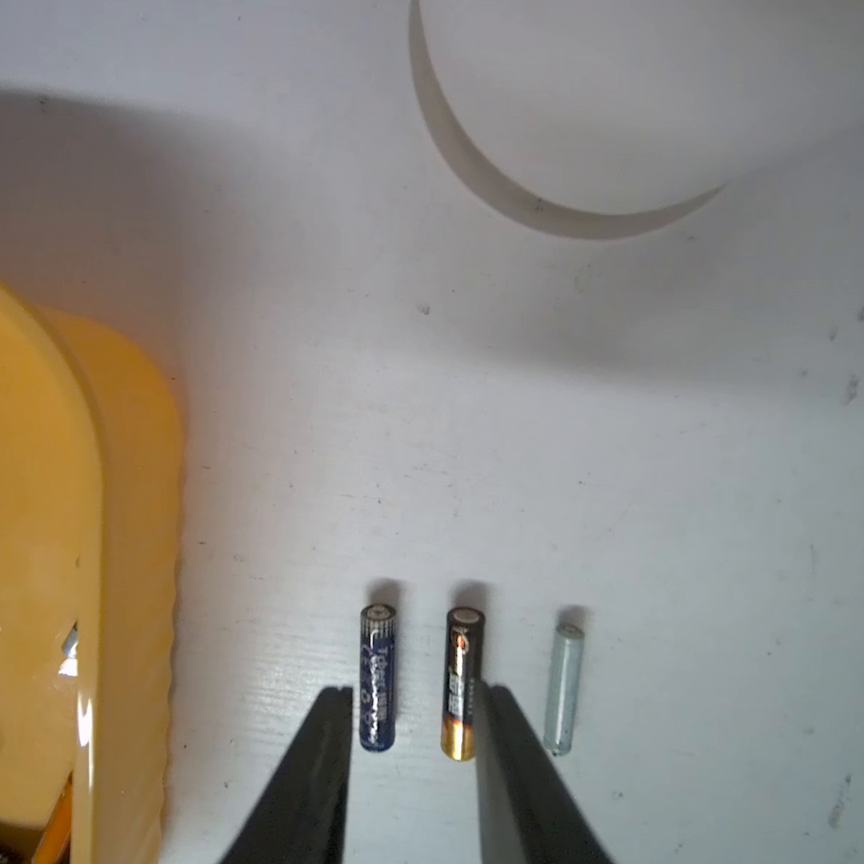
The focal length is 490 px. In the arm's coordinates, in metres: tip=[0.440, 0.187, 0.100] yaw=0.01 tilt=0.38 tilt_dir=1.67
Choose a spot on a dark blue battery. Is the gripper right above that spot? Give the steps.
Dark blue battery: pixel (380, 616)
Going straight down, the gripper lands at: (416, 557)
Error right in the image ≈ -0.013 m
Error up in the image ≈ -0.018 m
Image right, in the arm's axes = (cos(yaw), sin(yaw)) = (cos(0.01), sin(0.01)) = (1.000, 0.010)
Image up, in the arm's axes = (-sin(yaw), cos(yaw)) = (-0.010, 1.000)
Move = error right × image right + error up × image up = -0.013 × (1.000, 0.010) + (-0.018) × (-0.010, 1.000) = (-0.013, -0.018) m
Target = tip + move = (0.440, 0.187) + (-0.013, -0.018) = (0.427, 0.169) m
Length of the move = √((-0.013)² + (-0.018)²) = 0.022 m
Lined up (within 0.02 m)? 0.022 ≥ 0.02, so no
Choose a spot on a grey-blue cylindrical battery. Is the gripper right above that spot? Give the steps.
Grey-blue cylindrical battery: pixel (569, 641)
Going straight down, the gripper lands at: (416, 557)
Error right in the image ≈ 0.055 m
Error up in the image ≈ -0.026 m
Image right, in the arm's axes = (cos(yaw), sin(yaw)) = (cos(0.01), sin(0.01)) = (1.000, 0.010)
Image up, in the arm's axes = (-sin(yaw), cos(yaw)) = (-0.010, 1.000)
Move = error right × image right + error up × image up = 0.055 × (1.000, 0.010) + (-0.026) × (-0.010, 1.000) = (0.055, -0.025) m
Target = tip + move = (0.440, 0.187) + (0.055, -0.025) = (0.495, 0.162) m
Length of the move = √(0.055² + (-0.025)²) = 0.060 m
Lined up (within 0.02 m)? 0.060 ≥ 0.02, so no
